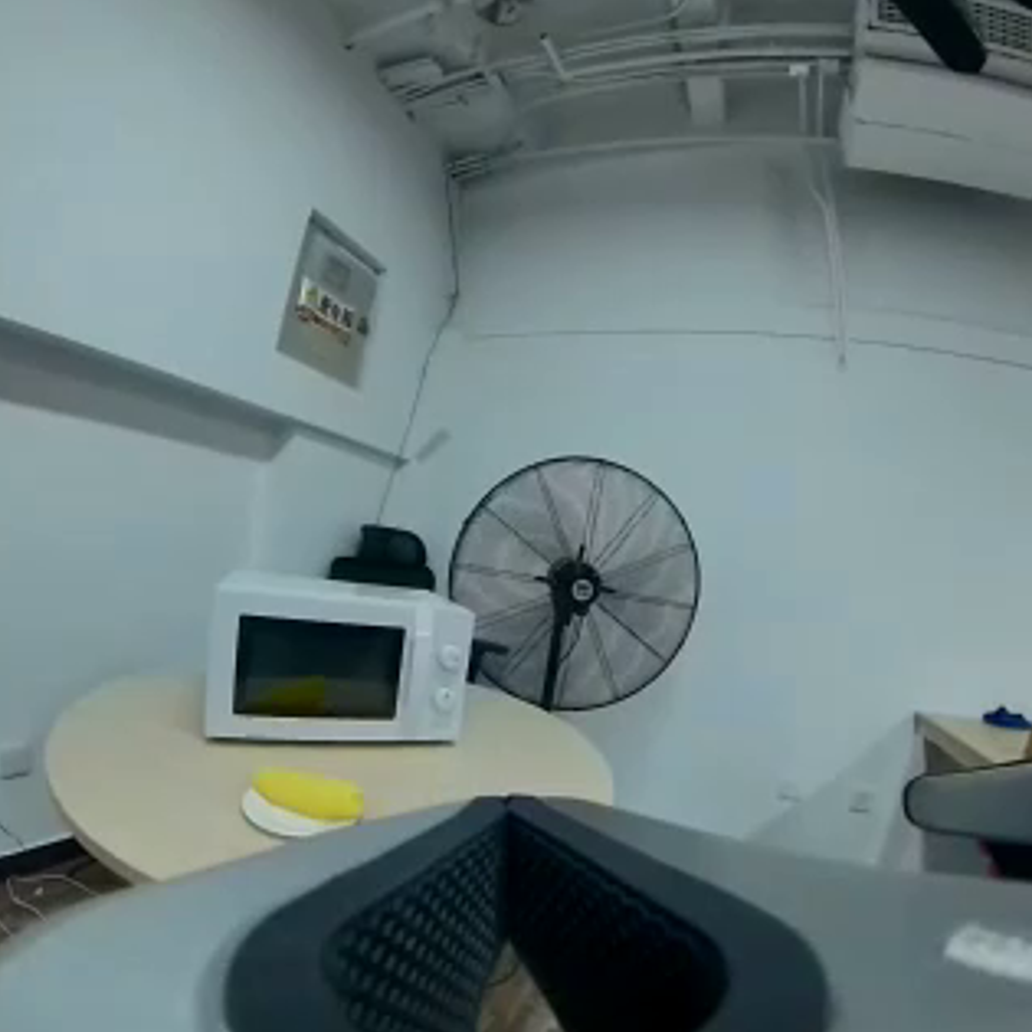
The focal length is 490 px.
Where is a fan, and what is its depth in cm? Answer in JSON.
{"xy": [571, 561], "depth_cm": 152.3}
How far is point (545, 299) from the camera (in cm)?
207.9
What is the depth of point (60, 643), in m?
1.10
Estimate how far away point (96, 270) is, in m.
0.92
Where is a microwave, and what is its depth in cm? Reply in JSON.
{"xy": [309, 660], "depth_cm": 76.9}
